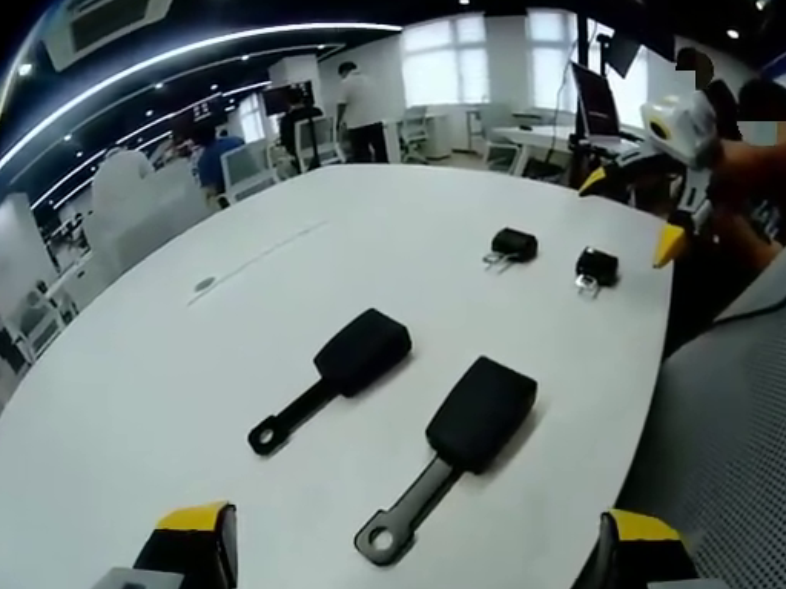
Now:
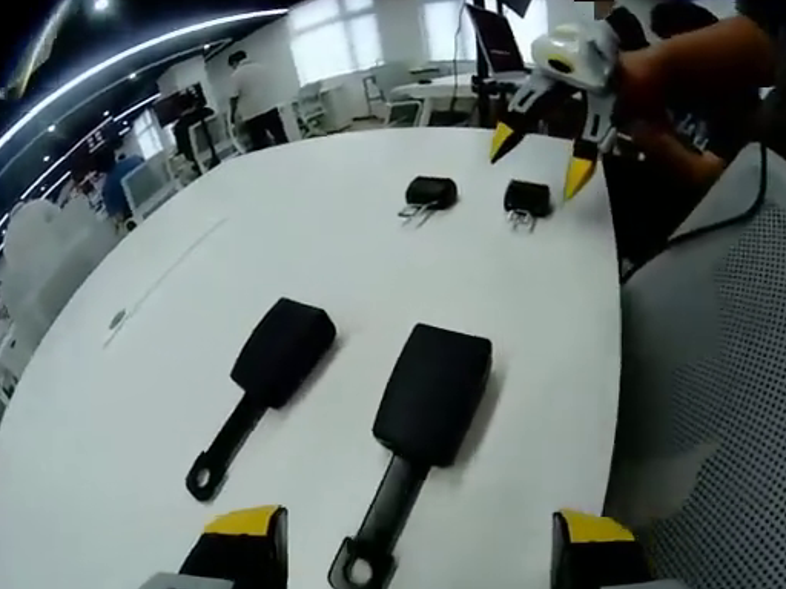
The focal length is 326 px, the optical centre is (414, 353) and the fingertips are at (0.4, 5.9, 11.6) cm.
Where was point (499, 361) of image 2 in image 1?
[542, 400]
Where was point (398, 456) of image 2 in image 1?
[440, 457]
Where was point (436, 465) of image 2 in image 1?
[470, 471]
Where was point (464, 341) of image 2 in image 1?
[516, 378]
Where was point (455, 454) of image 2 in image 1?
[487, 465]
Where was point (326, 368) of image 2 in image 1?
[397, 374]
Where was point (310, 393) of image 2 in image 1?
[380, 391]
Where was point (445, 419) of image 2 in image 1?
[485, 436]
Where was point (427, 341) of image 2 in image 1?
[486, 371]
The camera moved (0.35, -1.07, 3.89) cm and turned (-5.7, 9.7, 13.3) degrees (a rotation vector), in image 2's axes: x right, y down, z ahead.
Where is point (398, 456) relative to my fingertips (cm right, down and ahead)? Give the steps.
Match in image 1: (440, 457)
Lens distortion: small
Without the rotation = (440, 457) rotated by (5.7, -9.7, -13.3) degrees = (404, 420)
Shift in y = 420 − 456 = -36 px
Pixels from centre = 420 − 353 = 67 px
Depth = (focal length × move down − pixels from centre × move ahead) ÷ shift = (326 × (-1.07) − 67 × 3.89) ÷ (-36) = (-348.82 − 260.63) ÷ (-36) = -609.45 ÷ (-36) = 16.9 cm
Right of the camera ≈ -0.9 cm
Down from the camera ≈ 5.5 cm
Offset = (right, down, depth) − fingertips = (-0.9, 5.5, 16.9) − (0.4, 5.9, 11.6) = (-1.3, -0.4, 5.3) cm
Would the fingertips close on that exact spot? no
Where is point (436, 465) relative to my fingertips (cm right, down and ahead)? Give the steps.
Match in image 1: (470, 471)
Lens distortion: small
Without the rotation = (470, 471) rotated by (5.7, -9.7, -13.3) degrees = (435, 425)
Shift in y = 425 − 465 = -40 px
Pixels from centre = 425 − 353 = 72 px
Depth = (focal length × move down − pixels from centre × move ahead) ÷ shift = (326 × (-1.07) − 72 × 3.89) ÷ (-40) = (-348.82 − 280.08) ÷ (-40) = -628.9 ÷ (-40) = 15.7 cm
Right of the camera ≈ 1.1 cm
Down from the camera ≈ 5.6 cm
Offset = (right, down, depth) − fingertips = (1.1, 5.6, 15.7) − (0.4, 5.9, 11.6) = (0.7, -0.3, 4.1) cm
Would the fingertips close on that exact spot? no
